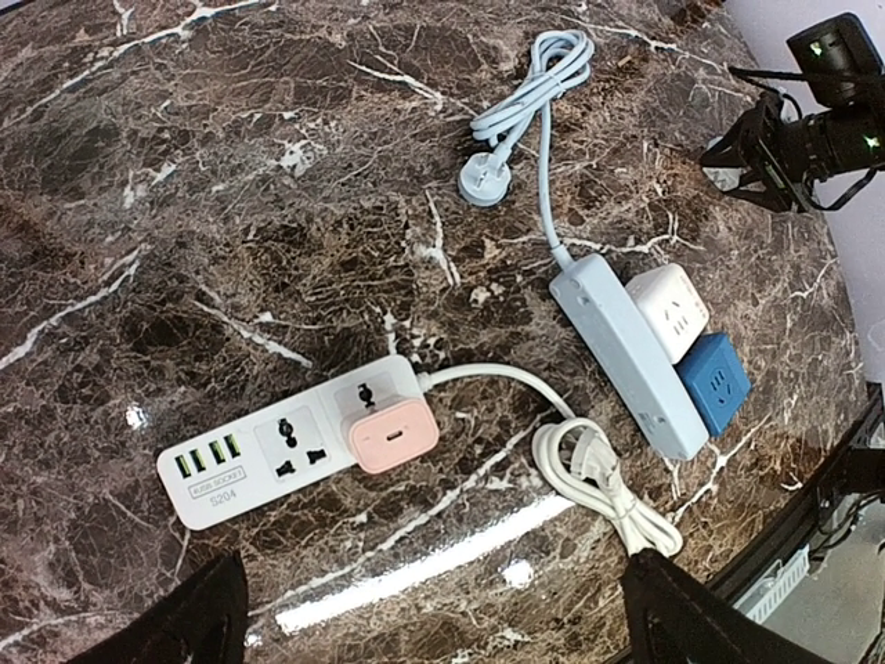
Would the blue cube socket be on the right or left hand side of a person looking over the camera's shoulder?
right
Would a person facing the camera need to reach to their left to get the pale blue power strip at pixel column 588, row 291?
yes
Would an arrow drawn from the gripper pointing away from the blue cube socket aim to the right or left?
left
